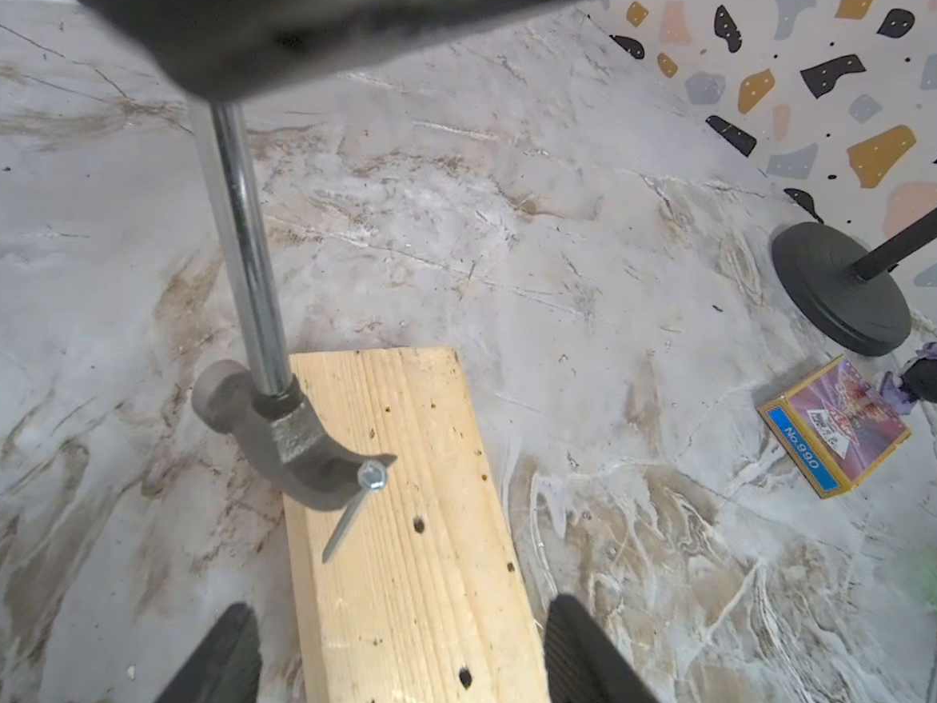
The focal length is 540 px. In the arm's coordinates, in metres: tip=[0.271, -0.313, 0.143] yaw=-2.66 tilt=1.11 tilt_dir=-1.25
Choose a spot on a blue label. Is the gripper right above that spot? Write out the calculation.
Blue label: at (775, 413)
Going straight down, the gripper lands at: (305, 672)
Gap right in the picture ≈ 0.285 m
Gap up in the picture ≈ 0.134 m
Picture right, in the arm's axes = (cos(yaw), sin(yaw)) = (cos(-2.66), sin(-2.66)) = (-0.886, -0.463)
Picture up, in the arm's axes = (-sin(yaw), cos(yaw)) = (0.463, -0.886)
Move = gap right × picture right + gap up × picture up = 0.285 × (-0.886, -0.463) + 0.134 × (0.463, -0.886) = (-0.190, -0.251) m
Goal = tip + move = (0.271, -0.313) + (-0.190, -0.251) = (0.081, -0.564) m
Length of the move = √((-0.190)² + (-0.251)²) = 0.315 m
Lined up (within 0.02 m)? 0.315 ≥ 0.02, so no
